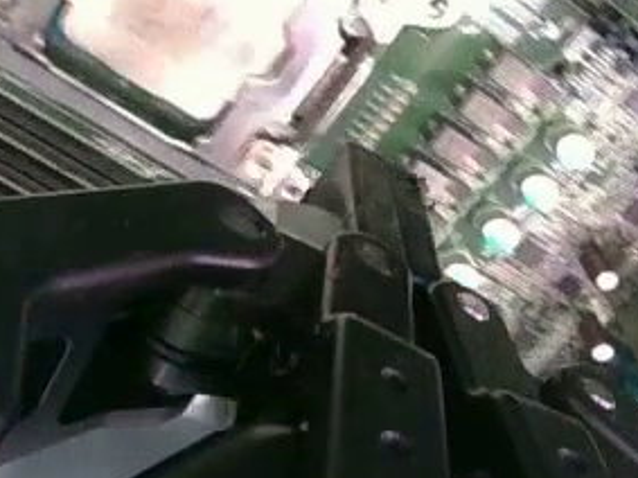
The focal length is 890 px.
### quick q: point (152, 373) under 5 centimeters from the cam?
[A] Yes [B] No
B

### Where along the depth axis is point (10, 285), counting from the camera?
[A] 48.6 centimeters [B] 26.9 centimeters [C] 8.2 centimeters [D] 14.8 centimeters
C

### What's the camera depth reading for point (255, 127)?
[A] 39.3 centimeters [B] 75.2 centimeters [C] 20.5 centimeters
C

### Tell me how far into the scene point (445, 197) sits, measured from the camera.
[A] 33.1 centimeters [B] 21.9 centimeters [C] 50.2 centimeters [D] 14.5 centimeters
B

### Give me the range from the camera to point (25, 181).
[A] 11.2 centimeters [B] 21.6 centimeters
B

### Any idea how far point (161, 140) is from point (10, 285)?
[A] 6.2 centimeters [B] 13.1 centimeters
B

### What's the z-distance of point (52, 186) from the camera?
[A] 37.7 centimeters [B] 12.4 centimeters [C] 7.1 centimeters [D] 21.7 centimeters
D

